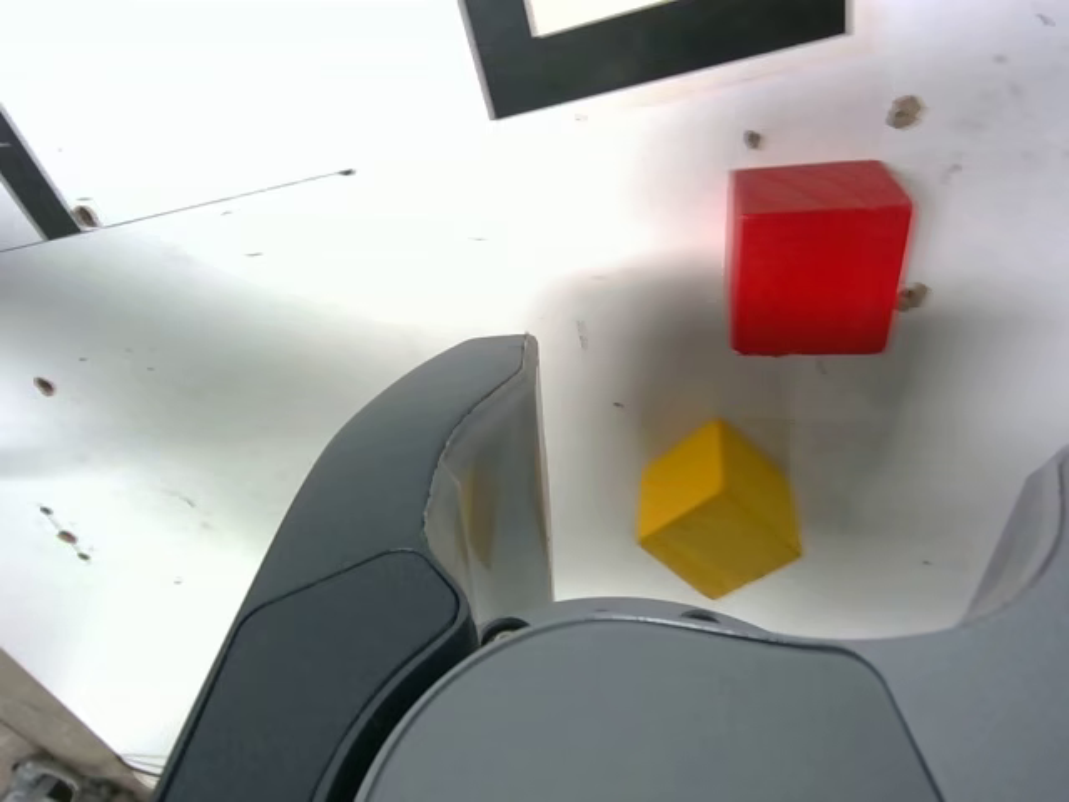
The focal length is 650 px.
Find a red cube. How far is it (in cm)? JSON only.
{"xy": [819, 254], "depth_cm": 15.9}
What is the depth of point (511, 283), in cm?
22.5
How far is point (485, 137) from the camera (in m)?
0.198
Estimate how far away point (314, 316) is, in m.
0.249
